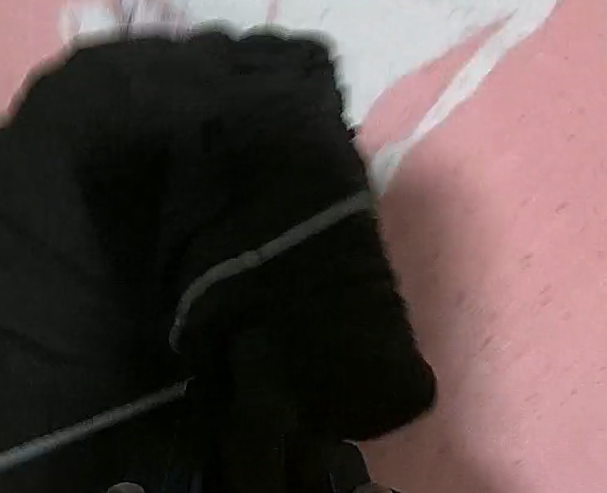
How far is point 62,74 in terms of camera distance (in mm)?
128

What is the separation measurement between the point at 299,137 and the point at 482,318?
9.1cm

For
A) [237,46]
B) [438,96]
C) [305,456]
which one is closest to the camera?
[305,456]

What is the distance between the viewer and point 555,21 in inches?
7.37

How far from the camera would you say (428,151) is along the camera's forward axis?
0.562ft

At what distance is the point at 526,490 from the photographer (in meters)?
0.151

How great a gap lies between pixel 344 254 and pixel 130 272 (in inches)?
1.92

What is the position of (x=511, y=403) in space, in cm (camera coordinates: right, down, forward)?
(7.1, 5.2, 15.8)

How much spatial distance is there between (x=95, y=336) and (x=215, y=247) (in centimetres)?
3.6

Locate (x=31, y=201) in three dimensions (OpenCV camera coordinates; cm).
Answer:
(-6.7, -1.2, 11.5)

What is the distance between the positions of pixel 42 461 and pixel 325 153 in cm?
9.8

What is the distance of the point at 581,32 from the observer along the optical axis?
7.39 inches

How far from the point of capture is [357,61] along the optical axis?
0.566 feet

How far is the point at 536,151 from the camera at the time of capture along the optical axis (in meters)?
0.175

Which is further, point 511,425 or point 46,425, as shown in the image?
point 511,425

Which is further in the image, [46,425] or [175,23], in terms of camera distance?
[175,23]

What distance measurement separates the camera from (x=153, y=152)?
116 millimetres

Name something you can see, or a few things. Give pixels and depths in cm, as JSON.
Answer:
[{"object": "pink pillow", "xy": [585, 231], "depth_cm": 17.1}]
